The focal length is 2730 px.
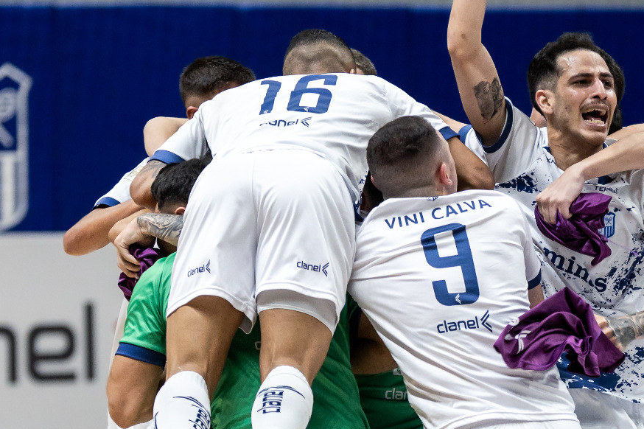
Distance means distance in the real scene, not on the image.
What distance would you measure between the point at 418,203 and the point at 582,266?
1.06 meters

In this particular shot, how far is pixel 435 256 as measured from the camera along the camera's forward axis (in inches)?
320

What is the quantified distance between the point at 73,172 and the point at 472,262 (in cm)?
1902

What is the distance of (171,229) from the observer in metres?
8.93

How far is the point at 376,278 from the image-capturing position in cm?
822

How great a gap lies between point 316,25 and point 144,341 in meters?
19.0

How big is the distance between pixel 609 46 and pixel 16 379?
7.73 m

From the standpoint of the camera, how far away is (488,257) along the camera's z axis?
8.12 meters

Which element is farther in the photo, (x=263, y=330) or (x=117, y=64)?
(x=117, y=64)

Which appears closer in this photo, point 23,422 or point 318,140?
point 318,140

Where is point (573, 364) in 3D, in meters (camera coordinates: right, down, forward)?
(0.75, 0.45, 8.18)

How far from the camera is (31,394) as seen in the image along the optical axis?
24609 mm

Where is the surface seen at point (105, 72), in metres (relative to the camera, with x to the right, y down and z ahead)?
(-2.14, -1.40, 27.08)

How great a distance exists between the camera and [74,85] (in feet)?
88.5

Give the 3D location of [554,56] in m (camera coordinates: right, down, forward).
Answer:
(0.81, -0.55, 9.58)

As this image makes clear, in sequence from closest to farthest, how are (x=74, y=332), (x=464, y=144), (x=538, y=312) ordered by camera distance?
(x=538, y=312) → (x=464, y=144) → (x=74, y=332)

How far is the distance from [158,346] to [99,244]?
2.32 m

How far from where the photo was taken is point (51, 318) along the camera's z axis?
24.6m

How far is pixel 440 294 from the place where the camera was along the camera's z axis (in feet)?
26.3

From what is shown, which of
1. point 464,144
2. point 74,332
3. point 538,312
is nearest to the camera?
point 538,312

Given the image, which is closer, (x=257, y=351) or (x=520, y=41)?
(x=257, y=351)

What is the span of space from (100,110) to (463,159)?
59.3ft

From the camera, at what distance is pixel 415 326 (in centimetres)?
800
